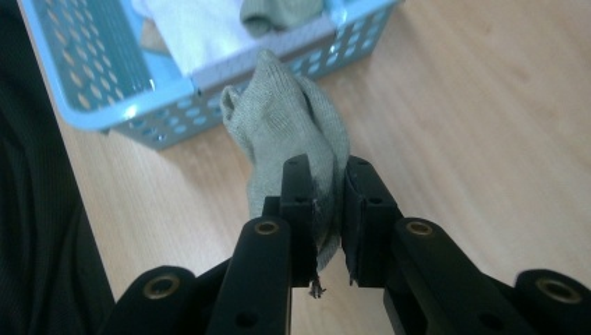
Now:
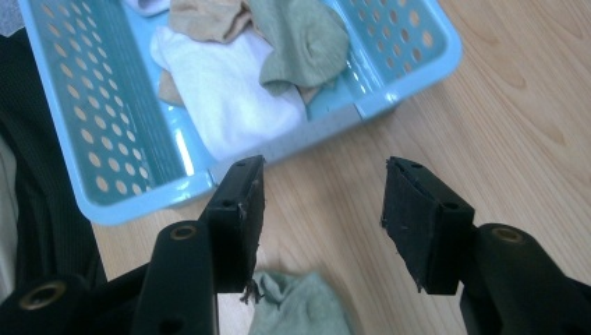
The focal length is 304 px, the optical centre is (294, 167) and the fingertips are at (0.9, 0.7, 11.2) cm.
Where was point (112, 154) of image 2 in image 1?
[94, 83]
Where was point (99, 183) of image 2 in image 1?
[81, 100]
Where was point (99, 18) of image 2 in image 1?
out of view
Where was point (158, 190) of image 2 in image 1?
[137, 97]
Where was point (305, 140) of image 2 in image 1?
[283, 46]
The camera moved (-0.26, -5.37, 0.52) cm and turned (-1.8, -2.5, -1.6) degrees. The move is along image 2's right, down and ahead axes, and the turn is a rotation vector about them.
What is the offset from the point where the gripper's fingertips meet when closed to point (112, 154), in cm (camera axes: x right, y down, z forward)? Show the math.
In image 1: (94, 83)
Lens distortion: small
With the camera's turn undone = (94, 83) rotated by (1.8, 2.5, 1.6) degrees = (113, 70)
Shift in y = 70 − 154 = -84 px
Pixels from centre = 70 − 167 = -97 px
Depth = (focal length × move down − pixels from centre × move ahead) / shift = (304 × (-5.37) − (-97) × 0.52) / (-84) = (-1632.48 − (-50.44)) / (-84) = -1582.04 / (-84) = 18.8 cm
Right of the camera = (x − centre x) × depth / focal length = (112 − 294) × 18.8 / 304 = -11.3 cm
Down from the camera = (y − centre y) × depth / focal length = (154 − 167) × 18.8 / 304 = -0.8 cm
From the fingertips = (right, down, depth) − fingertips = (-11.3, -0.8, 18.8) − (0.9, 0.7, 11.2) = (-12.2, -1.5, 7.6) cm
Is that point where the fingertips would close? no
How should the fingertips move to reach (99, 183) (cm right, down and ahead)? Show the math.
In image 1: (81, 100)
Lens distortion: small
With the camera's turn undone = (81, 100) rotated by (1.8, 2.5, 1.6) degrees = (101, 86)
Shift in y = 86 − 183 = -97 px
Pixels from centre = 86 − 167 = -81 px
Depth = (focal length × move down − pixels from centre × move ahead) / shift = (304 × (-5.37) − (-81) × 0.52) / (-97) = (-1632.48 − (-42.12)) / (-97) = -1590.36 / (-97) = 16.4 cm
Right of the camera = (x − centre x) × depth / focal length = (99 − 294) × 16.4 / 304 = -10.5 cm
Down from the camera = (y − centre y) × depth / focal length = (183 − 167) × 16.4 / 304 = 0.9 cm
From the fingertips = (right, down, depth) − fingertips = (-10.5, 0.9, 16.4) − (0.9, 0.7, 11.2) = (-11.4, 0.2, 5.2) cm
Is that point where the fingertips would close? no
